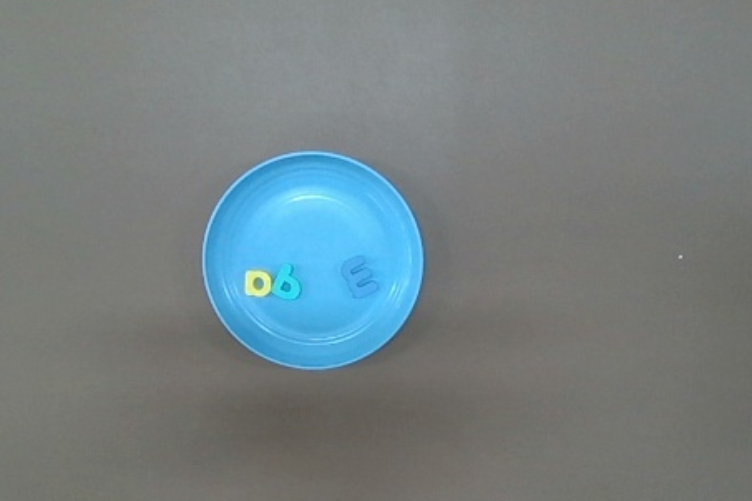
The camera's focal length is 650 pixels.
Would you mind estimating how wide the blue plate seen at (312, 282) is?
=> Roughly 7.8 inches.
